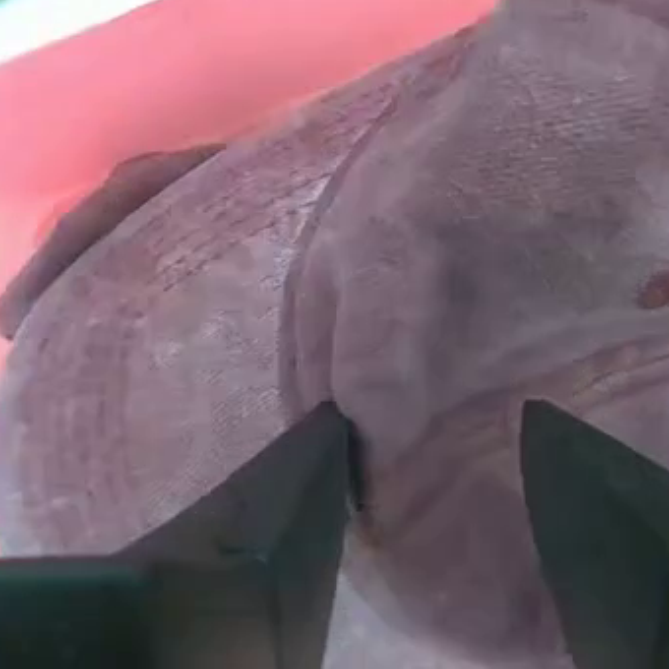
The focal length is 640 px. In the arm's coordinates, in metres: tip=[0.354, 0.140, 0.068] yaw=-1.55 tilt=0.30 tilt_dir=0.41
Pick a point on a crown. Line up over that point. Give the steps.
Crown: at (433, 384)
Where the gripper would land: (441, 425)
Offset right in the picture ≈ -0.001 m
Offset up in the picture ≈ 0.009 m
Picture right, in the arm's axes = (cos(yaw), sin(yaw)) = (cos(-1.55), sin(-1.55)) = (0.021, -1.000)
Picture up, in the arm's axes = (-sin(yaw), cos(yaw)) = (1.000, 0.021)
Move = offset right × picture right + offset up × picture up = -0.001 × (0.021, -1.000) + 0.009 × (1.000, 0.021) = (0.009, 0.001) m
Target = tip + move = (0.354, 0.140) + (0.009, 0.001) = (0.363, 0.141) m
Distance to move = √(0.009² + 0.001²) = 0.009 m
Lined up before moving (within 0.02 m)? 0.009 < 0.02, so yes
